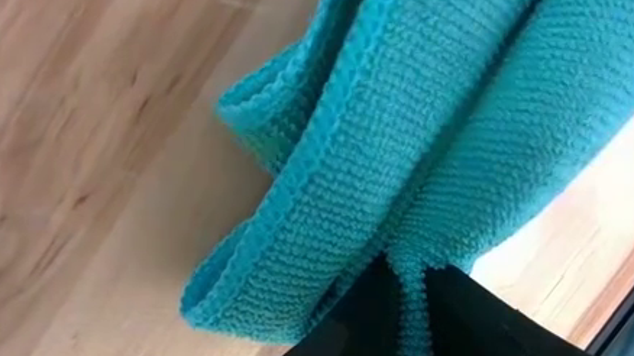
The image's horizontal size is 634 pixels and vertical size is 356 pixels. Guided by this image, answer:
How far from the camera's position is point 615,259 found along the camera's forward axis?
161mm

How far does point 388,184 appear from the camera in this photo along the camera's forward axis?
8.8 cm

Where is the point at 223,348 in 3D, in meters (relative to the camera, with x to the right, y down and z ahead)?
(-0.021, 0.039, 0.107)

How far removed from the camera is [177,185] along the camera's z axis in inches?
3.45

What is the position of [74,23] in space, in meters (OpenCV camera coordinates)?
(-0.035, -0.022, 0.072)

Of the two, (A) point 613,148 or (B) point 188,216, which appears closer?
(B) point 188,216

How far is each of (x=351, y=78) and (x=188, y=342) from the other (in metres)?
0.07

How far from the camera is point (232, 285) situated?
0.281ft

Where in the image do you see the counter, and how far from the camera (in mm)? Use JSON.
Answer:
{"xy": [39, 148], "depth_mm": 77}

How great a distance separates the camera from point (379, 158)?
8.4 centimetres

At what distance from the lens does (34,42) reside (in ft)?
0.23

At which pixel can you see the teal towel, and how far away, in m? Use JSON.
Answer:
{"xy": [474, 102], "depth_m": 0.089}

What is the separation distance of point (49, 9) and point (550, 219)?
131 mm

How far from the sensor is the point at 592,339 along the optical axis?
179mm

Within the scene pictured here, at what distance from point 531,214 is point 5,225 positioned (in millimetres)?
95

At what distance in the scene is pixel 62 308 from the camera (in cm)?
8.9

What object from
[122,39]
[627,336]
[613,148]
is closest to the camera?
[122,39]

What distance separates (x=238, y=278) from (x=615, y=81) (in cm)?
7.9

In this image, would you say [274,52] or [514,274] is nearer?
[274,52]
